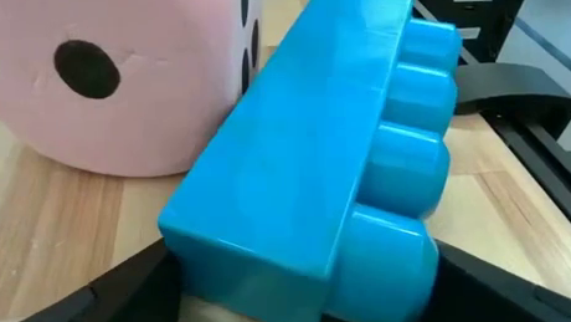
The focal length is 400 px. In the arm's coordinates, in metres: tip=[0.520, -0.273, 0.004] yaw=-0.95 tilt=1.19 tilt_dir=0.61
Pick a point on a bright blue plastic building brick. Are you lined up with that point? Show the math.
Bright blue plastic building brick: pixel (310, 174)
Where the gripper would land if lowered vertically: (306, 255)
Gap right in the picture ≈ -0.002 m
Gap up in the picture ≈ 0.001 m
Picture right, in the arm's axes = (cos(yaw), sin(yaw)) = (cos(-0.95), sin(-0.95)) = (0.582, -0.813)
Picture up, in the arm's axes = (-sin(yaw), cos(yaw)) = (0.813, 0.582)
Move = gap right × picture right + gap up × picture up = -0.002 × (0.582, -0.813) + 0.001 × (0.813, 0.582) = (0.000, 0.002) m
Goal = tip + move = (0.520, -0.273) + (0.000, 0.002) = (0.520, -0.271) m
Length of the move = √(0.000² + 0.002²) = 0.002 m
Lined up (within 0.02 m)? 0.002 < 0.02, so yes
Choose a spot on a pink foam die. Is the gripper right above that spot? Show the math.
Pink foam die: pixel (99, 62)
Where the gripper would land if lowered vertically: (306, 255)
Gap right in the picture ≈ -0.054 m
Gap up in the picture ≈ 0.025 m
Picture right, in the arm's axes = (cos(yaw), sin(yaw)) = (cos(-0.95), sin(-0.95)) = (0.582, -0.813)
Picture up, in the arm's axes = (-sin(yaw), cos(yaw)) = (0.813, 0.582)
Move = gap right × picture right + gap up × picture up = -0.054 × (0.582, -0.813) + 0.025 × (0.813, 0.582) = (-0.011, 0.058) m
Goal = tip + move = (0.520, -0.273) + (-0.011, 0.058) = (0.509, -0.215) m
Length of the move = √((-0.011)² + 0.058²) = 0.059 m
Lined up (within 0.02 m)? 0.059 ≥ 0.02, so no
